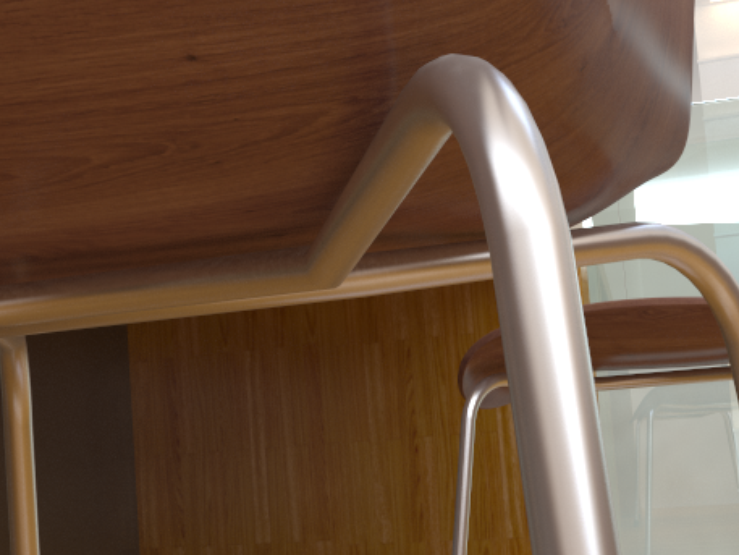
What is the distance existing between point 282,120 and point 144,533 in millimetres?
2012

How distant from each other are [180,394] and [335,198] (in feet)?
6.25

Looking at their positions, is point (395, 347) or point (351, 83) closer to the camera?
point (351, 83)

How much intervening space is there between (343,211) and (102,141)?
0.20 ft

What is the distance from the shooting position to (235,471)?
2.17 metres

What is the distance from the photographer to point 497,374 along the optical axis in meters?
1.24

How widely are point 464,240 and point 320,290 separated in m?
0.06

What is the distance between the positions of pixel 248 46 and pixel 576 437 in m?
0.10

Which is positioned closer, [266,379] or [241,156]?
[241,156]

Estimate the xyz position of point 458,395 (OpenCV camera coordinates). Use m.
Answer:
(0.13, 0.17, 2.06)

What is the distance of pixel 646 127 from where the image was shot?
0.41m

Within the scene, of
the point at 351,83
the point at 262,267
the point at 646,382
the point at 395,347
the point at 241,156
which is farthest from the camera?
the point at 395,347

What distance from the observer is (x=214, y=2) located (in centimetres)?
24

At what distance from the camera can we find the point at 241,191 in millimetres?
325

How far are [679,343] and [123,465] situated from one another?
48.6 inches

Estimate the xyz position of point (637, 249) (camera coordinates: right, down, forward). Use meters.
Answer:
(0.08, -0.01, 0.46)

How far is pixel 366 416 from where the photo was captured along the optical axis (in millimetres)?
2109

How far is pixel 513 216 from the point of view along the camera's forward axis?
209 millimetres

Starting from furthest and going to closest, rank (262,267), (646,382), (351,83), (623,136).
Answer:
(646,382) → (623,136) → (262,267) → (351,83)

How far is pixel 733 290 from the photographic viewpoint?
1.59 feet

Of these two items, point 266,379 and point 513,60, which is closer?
point 513,60

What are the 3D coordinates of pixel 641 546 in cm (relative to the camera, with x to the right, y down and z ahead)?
(39, 39, 207)

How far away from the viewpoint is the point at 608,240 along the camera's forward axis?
1.48ft
